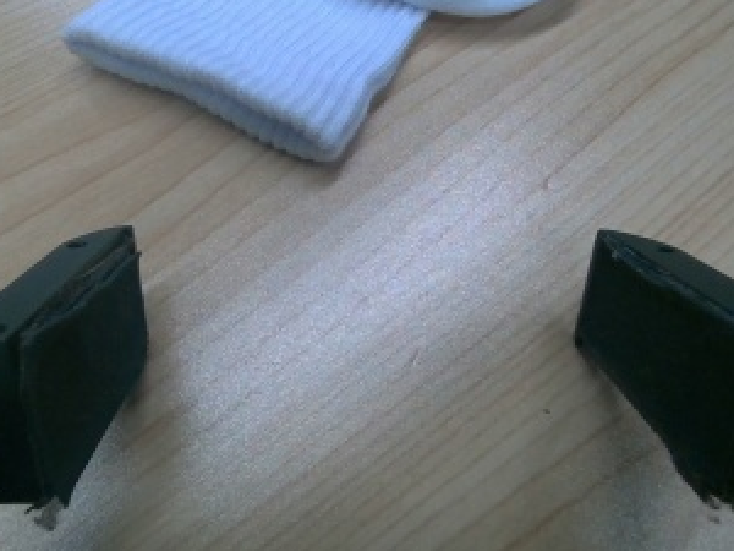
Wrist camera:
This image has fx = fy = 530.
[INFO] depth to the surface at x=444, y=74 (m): 0.131
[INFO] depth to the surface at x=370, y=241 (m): 0.111
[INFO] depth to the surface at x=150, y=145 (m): 0.116
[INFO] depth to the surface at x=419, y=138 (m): 0.123
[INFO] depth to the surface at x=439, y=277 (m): 0.109
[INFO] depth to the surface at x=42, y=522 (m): 0.080
